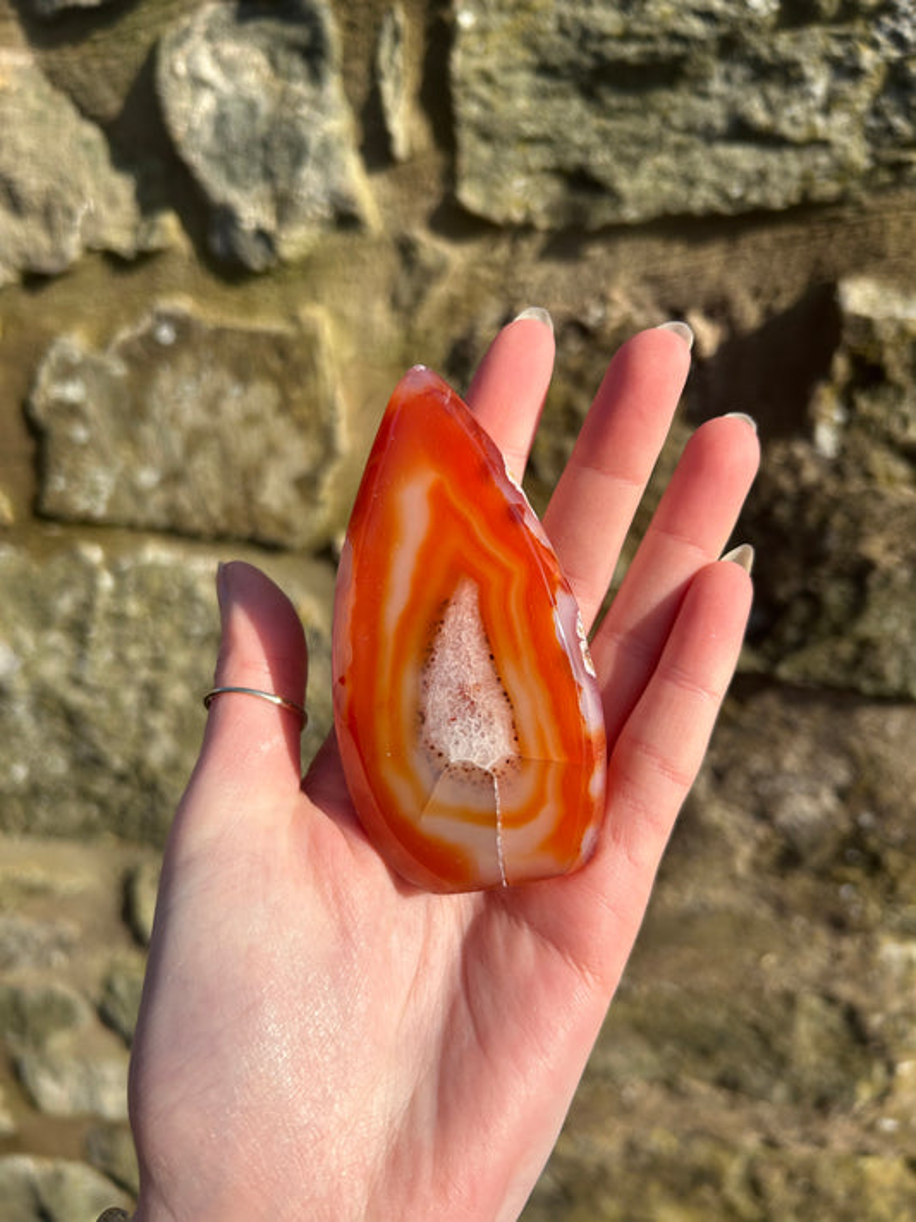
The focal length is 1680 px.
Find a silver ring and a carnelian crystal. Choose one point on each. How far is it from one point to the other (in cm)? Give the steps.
Silver ring: pixel (262, 696), depth ≈ 30.3 cm
Carnelian crystal: pixel (463, 660), depth ≈ 30.2 cm
Offset in the image plane ≈ 3.7 cm
Depth offset = 30.3 - 30.2 = 0.1 cm
Total distance = √(offset in the image plane² + depth offset²) = √(3.7² + 0.1²) = 3.7 cm
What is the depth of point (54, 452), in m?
0.35
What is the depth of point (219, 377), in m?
0.34
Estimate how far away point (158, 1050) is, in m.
0.29
